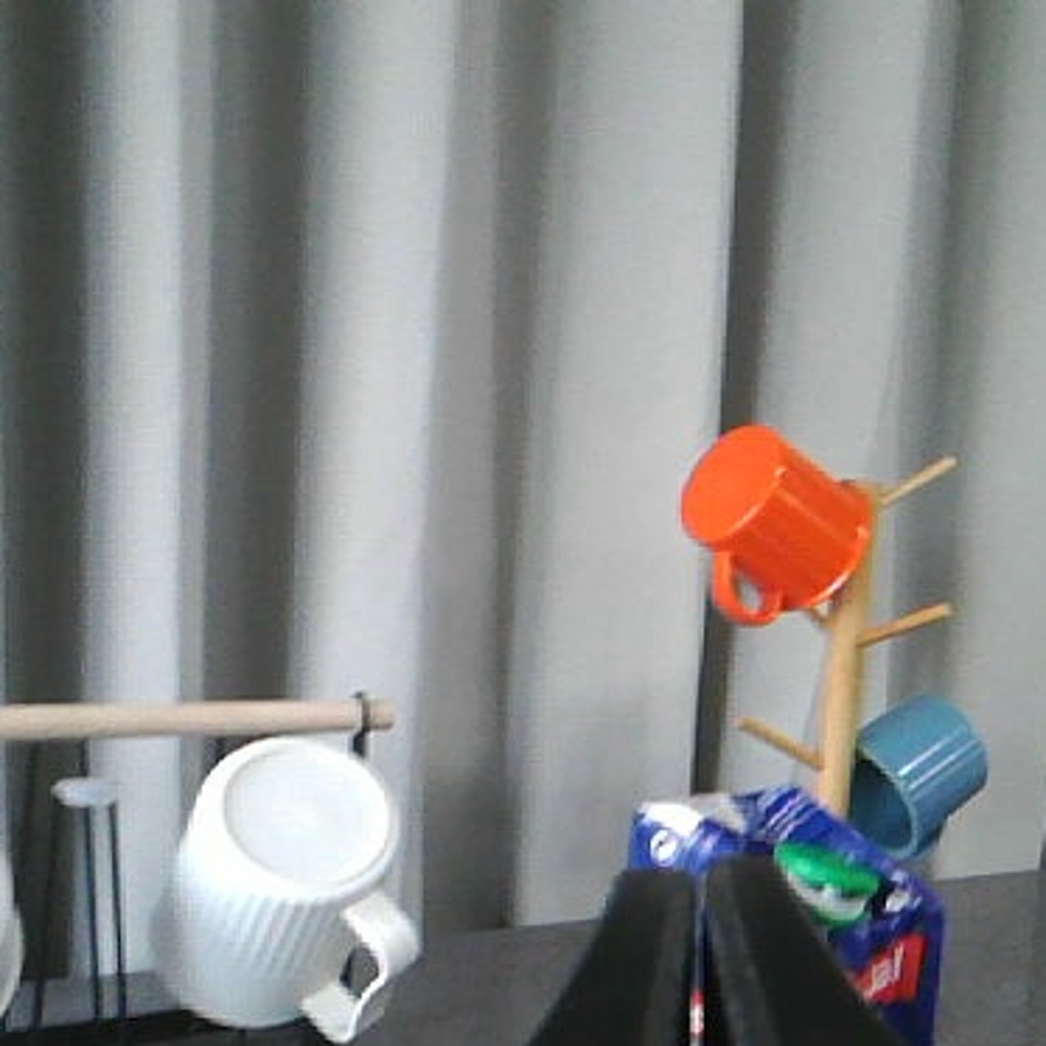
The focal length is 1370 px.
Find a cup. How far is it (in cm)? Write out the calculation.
Location: (287, 848)
Opposite edges: (252, 1028), (350, 754)
Size in pixels = √((350 − 252)² + (1028 − 754)²) = 291 px
Actual size ≈ 11.5 cm
Depth = focal length × actual size ÷ size in pixels = 1370 × 11.5 ÷ 291 = 54.1 cm
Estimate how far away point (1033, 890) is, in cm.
97.4
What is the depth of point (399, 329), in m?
0.694
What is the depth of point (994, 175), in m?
0.894
